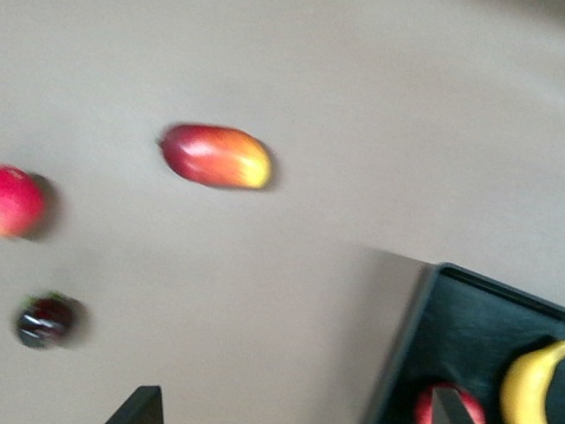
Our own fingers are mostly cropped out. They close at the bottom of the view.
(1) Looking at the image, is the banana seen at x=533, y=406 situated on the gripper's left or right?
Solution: right
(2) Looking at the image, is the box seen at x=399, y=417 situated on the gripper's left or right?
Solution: right
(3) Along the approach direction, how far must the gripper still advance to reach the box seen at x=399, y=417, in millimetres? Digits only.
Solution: 358
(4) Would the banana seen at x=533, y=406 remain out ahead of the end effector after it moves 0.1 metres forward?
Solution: yes
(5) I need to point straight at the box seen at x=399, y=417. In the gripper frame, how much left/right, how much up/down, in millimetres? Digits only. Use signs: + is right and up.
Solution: 96, -180
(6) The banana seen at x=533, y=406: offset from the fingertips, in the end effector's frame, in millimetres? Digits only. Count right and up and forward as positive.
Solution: 232, -145, 310
